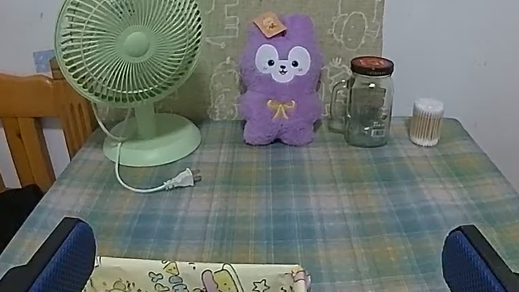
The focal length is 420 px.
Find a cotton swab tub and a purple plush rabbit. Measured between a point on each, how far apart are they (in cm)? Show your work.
Cotton swab tub: at (427, 121), depth ≈ 67.5 cm
Purple plush rabbit: at (280, 80), depth ≈ 67.7 cm
Difference in the image plane ≈ 25.8 cm
Depth difference = 67.7 - 67.5 = 0.2 cm
Total distance = √(difference in the image plane² + depth difference²) = √(25.8² + 0.2²) = 25.8 cm
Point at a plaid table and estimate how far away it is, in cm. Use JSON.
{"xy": [330, 212], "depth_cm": 53.2}
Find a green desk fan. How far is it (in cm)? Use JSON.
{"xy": [133, 52], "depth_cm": 53.2}
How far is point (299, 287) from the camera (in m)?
0.293
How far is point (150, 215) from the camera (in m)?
0.528
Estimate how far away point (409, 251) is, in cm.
45.3
